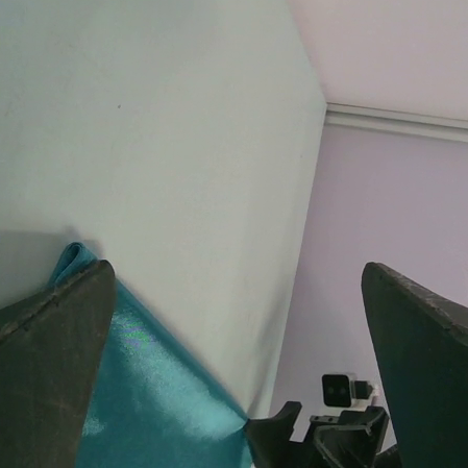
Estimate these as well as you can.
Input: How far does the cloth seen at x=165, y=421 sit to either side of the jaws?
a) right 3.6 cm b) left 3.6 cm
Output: b
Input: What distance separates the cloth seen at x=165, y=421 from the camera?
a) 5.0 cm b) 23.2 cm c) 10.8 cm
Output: b
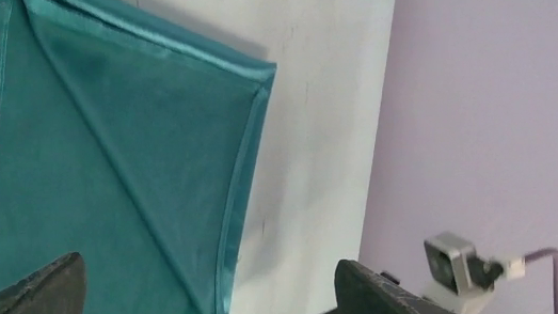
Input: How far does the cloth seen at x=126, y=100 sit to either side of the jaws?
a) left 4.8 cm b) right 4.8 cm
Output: a
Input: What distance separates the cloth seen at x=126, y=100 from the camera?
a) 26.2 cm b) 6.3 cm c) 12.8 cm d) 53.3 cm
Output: a
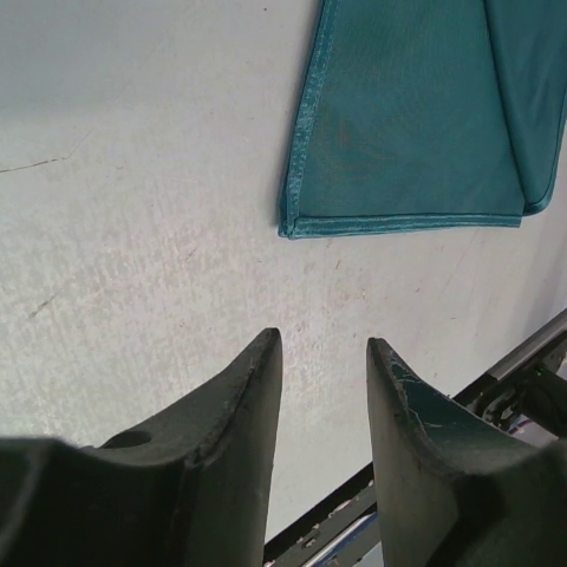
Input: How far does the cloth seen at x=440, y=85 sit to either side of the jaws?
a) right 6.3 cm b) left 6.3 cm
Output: a
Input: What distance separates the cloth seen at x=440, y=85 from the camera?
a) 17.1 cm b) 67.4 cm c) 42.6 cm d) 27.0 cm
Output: d
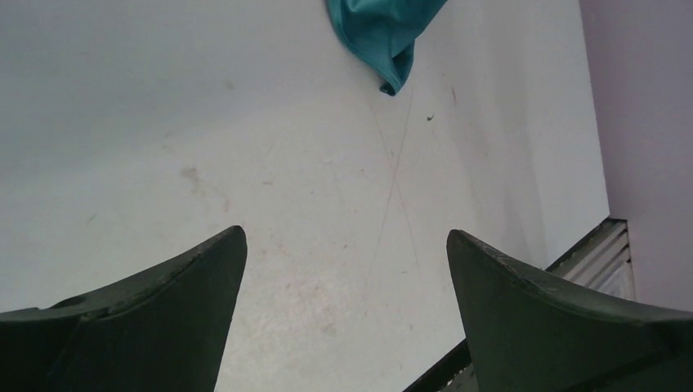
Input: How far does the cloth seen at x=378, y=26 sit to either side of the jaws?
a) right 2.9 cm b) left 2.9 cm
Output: a
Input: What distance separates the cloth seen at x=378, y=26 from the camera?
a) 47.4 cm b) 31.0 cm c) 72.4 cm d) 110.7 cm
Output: b
